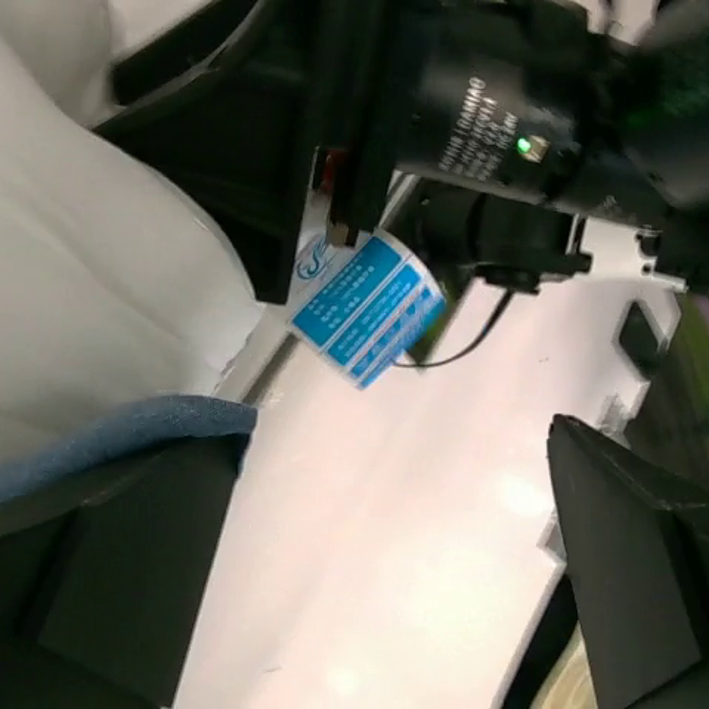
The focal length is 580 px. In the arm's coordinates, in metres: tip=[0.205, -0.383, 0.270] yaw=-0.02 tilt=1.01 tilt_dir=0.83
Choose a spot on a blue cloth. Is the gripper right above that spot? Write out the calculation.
Blue cloth: pixel (173, 424)
Where the gripper would land: (78, 326)
Error right in the image ≈ -0.052 m (measured in the arm's xy plane; from this camera angle, the point appears right of the landing spot)
Error up in the image ≈ 0.009 m (measured in the arm's xy plane; from this camera angle, the point appears below the landing spot)
Image right, in the arm's axes = (cos(yaw), sin(yaw)) = (cos(-0.02), sin(-0.02)) = (1.000, -0.020)
Image up, in the arm's axes = (-sin(yaw), cos(yaw)) = (0.020, 1.000)
Move = error right × image right + error up × image up = -0.052 × (1.000, -0.020) + 0.009 × (0.020, 1.000) = (-0.052, 0.010) m
New position = tip + move = (0.205, -0.383) + (-0.052, 0.010) = (0.153, -0.373) m
Distance to move = √((-0.052)² + 0.010²) = 0.053 m
Lined up (within 0.02 m)? 0.053 ≥ 0.02, so no
